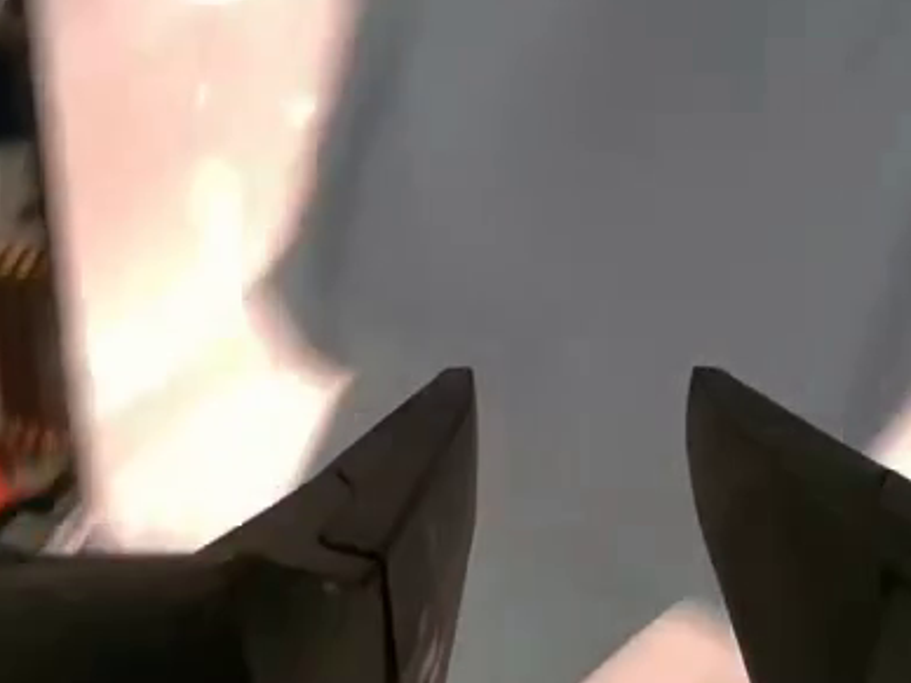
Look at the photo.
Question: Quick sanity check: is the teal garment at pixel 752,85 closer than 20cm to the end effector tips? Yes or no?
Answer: yes

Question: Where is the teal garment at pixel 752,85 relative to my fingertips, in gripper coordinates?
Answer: right 6.4cm / up 2.8cm / forward 14.2cm

